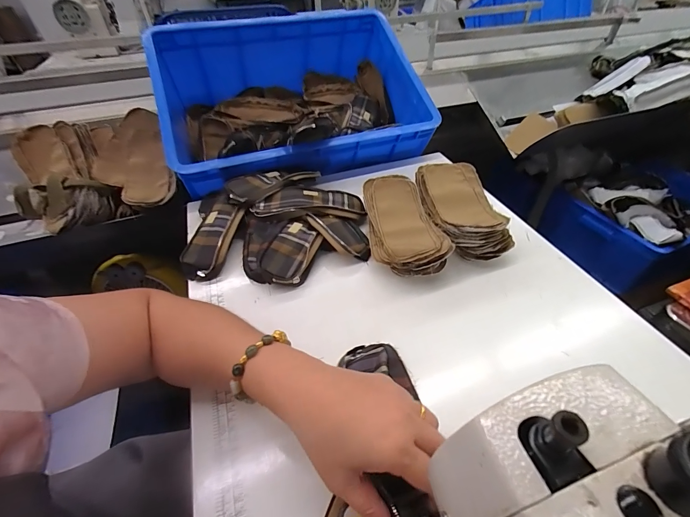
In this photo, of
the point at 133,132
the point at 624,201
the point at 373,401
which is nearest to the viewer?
the point at 373,401

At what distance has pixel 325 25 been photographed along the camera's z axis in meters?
0.721

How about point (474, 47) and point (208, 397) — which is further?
point (474, 47)

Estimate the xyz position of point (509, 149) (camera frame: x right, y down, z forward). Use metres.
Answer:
(0.461, -0.306, 0.907)

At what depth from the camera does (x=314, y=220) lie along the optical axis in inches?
19.40

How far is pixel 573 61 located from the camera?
1099 mm

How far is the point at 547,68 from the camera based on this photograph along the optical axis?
3.517 ft

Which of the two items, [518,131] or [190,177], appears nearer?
[190,177]

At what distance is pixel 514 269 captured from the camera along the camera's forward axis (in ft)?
1.535

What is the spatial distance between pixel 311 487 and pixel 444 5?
229.6 centimetres

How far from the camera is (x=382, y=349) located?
35.9 cm

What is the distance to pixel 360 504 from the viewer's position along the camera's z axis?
0.240 m

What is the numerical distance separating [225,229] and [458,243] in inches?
13.43

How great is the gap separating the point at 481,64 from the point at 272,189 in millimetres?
922

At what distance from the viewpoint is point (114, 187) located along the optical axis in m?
0.562

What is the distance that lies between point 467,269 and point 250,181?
37.3 centimetres

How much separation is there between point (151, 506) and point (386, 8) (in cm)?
193.7

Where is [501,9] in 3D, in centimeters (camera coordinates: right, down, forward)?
(65.0, -103.4, 134.4)

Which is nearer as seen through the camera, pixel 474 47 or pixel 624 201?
pixel 624 201

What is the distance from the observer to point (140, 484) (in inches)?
15.36

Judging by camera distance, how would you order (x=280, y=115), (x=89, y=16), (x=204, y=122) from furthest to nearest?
(x=89, y=16), (x=280, y=115), (x=204, y=122)

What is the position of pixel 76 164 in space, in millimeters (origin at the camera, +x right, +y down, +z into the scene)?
(-474, -166, 571)

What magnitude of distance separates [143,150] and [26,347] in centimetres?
50.1
